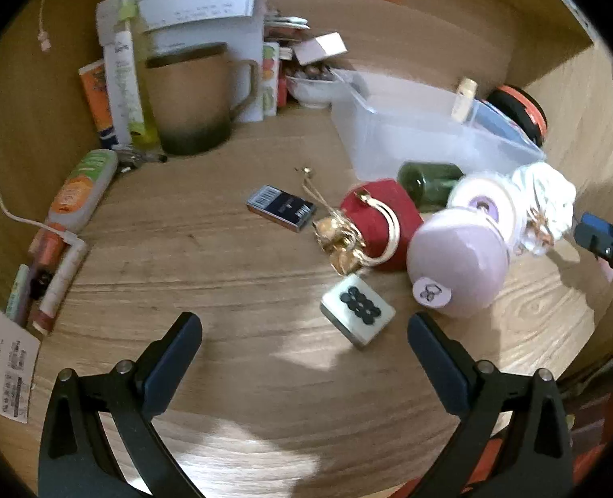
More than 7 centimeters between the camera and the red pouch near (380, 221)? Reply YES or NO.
YES.
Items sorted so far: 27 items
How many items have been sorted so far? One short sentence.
27 items have been sorted so far.
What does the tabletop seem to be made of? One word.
Wood
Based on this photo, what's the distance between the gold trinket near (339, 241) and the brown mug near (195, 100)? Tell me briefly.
I get 19.0 centimeters.
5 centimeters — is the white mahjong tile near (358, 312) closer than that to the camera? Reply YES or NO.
NO.
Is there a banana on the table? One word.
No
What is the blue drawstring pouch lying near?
The pouch is red, near a round pinkish container.
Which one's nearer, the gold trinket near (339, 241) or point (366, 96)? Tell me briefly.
The gold trinket near (339, 241) is nearer.
